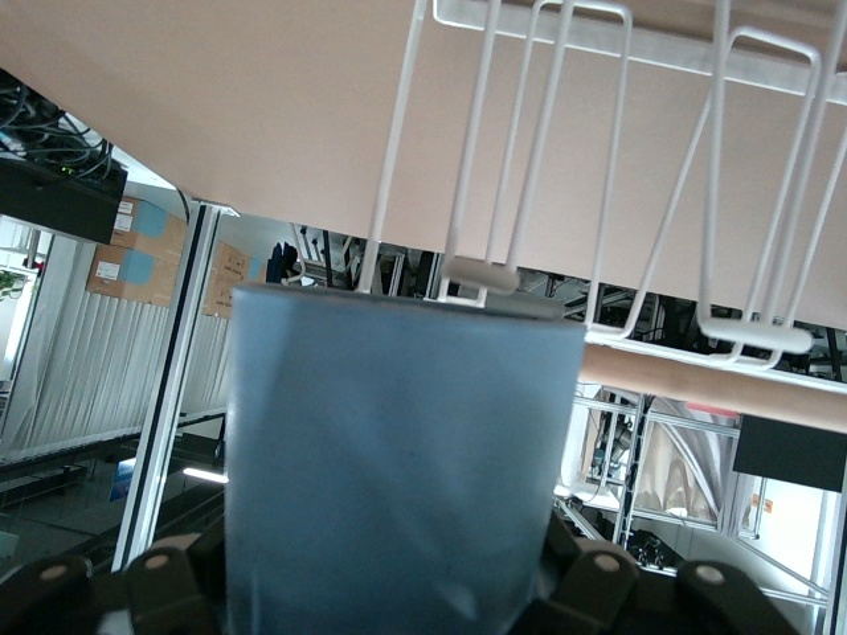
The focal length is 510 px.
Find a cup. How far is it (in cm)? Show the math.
Pixel: (397, 437)
Endpoints: (226, 459), (555, 475)
Size in the image = sqrt((555 - 226)^2 + (475 - 459)^2) = 329 px
Real size ≈ 6.3 cm
Depth = focal length * real size / size in the image = 510 * 6.3 / 329 = 9.8 cm
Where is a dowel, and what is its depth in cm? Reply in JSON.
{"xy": [715, 388], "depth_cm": 17.5}
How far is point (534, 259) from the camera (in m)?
0.787
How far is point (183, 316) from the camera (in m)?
0.856
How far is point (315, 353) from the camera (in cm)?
8.8
